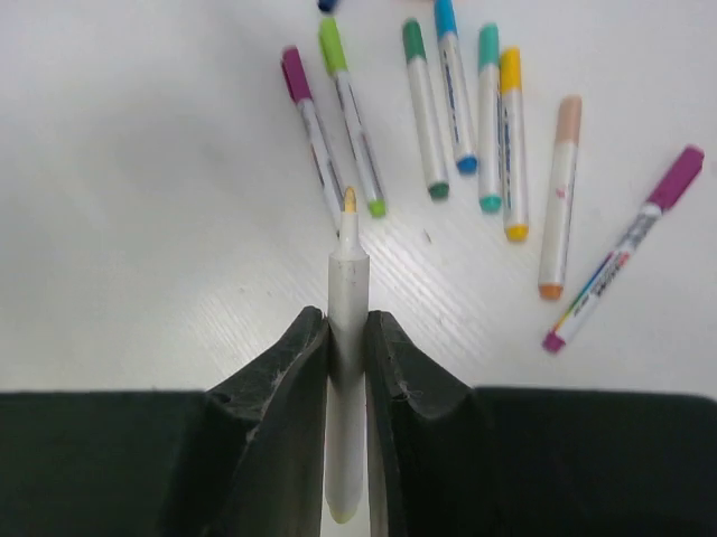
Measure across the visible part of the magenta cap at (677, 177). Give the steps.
True size: about 4.2 cm
Edge pixels: (657, 205), (701, 148)
Size in pixels = sqrt((701 - 657)^2 + (205 - 148)^2) = 72 px
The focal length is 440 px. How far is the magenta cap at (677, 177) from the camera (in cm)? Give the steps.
Distance from the camera = focal length * true size / size in pixels = 440 * 4.2 / 72 = 25.7 cm
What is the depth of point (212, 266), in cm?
27.8
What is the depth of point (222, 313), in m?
0.27
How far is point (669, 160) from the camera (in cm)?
25.3
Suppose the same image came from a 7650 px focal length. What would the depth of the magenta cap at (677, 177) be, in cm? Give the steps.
Distance from the camera = focal length * true size / size in pixels = 7650 * 4.2 / 72 = 446.2 cm
